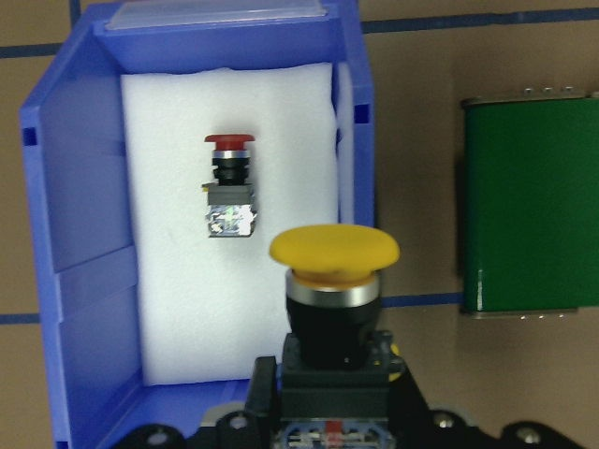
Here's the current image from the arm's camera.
Q1. depth from camera for pixel (159, 267)
A1. About 36.5 cm from the camera.

Q2. pixel (311, 162) further than 60 cm from cam
True or false?
A2. false

Q3. I want to know how far pixel (432, 149) is from the camera.
A3. 38.1 cm or so.

Q4. Is pixel (459, 65) out past 60 cm from the camera? True or false?
A4. false

Q5. What is the direct line distance between pixel (159, 267) and pixel (432, 149)?
A5. 25.6 cm or so.

Q6. camera to pixel (432, 145) distance pls
A6. The camera is 38.0 cm from pixel (432, 145).

